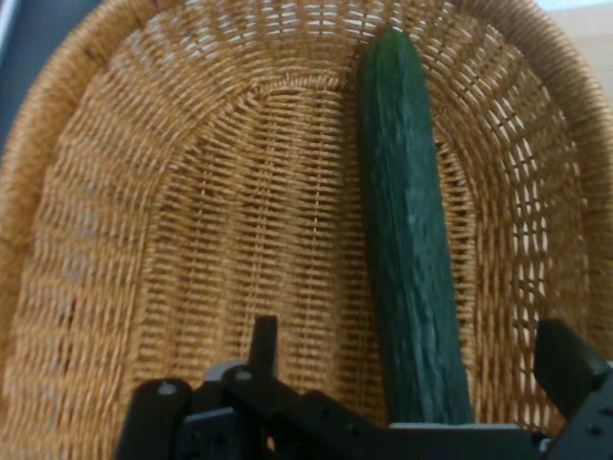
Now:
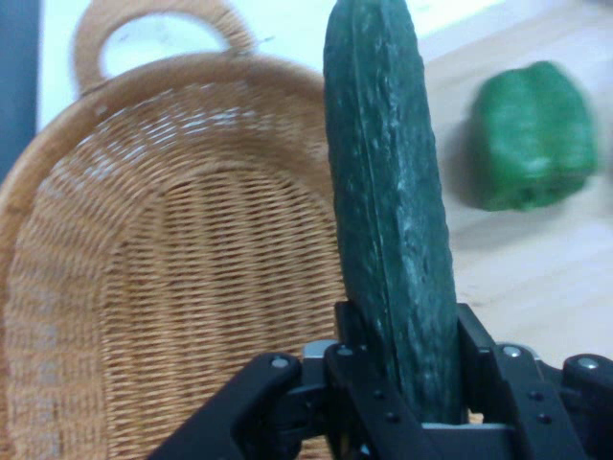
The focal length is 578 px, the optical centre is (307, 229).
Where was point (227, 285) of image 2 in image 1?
[314, 226]
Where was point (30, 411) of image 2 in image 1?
[42, 307]
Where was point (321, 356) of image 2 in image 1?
on the gripper
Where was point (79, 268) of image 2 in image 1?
[142, 155]
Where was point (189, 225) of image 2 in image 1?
[283, 142]
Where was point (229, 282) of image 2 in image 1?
[317, 223]
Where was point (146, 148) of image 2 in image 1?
[257, 35]
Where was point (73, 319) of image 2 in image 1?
[120, 212]
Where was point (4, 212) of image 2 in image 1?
[81, 51]
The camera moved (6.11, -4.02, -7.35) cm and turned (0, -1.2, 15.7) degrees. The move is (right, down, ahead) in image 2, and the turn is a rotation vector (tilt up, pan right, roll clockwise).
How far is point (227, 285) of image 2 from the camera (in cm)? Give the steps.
In image 1: (314, 226)
Lens distortion: small
With the camera's turn undone = (314, 226) rotated by (0, 1.2, -15.7) degrees = (325, 223)
Shift in x = 325 - 227 = 98 px
Pixels from centre = 325 - 307 = 18 px
Depth = (focal length · move right - pixels from centre · move ahead) / shift = (578 · 6.11 - 18 · (-7.35)) / 98 = (3531.58 - (-132.3)) / 98 = 3663.88 / 98 = 37.4 cm
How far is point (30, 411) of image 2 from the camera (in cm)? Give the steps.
In image 1: (42, 307)
Lens distortion: small
With the camera's turn undone = (42, 307) rotated by (0, 1.2, -15.7) degrees = (87, 373)
Shift in x = 87 - 30 = 57 px
Pixels from centre = 87 - 307 = -220 px
Depth = (focal length · move right - pixels from centre · move ahead) / shift = (578 · 6.11 - (-220) · (-7.35)) / 57 = (3531.58 - 1617) / 57 = 1914.58 / 57 = 33.6 cm
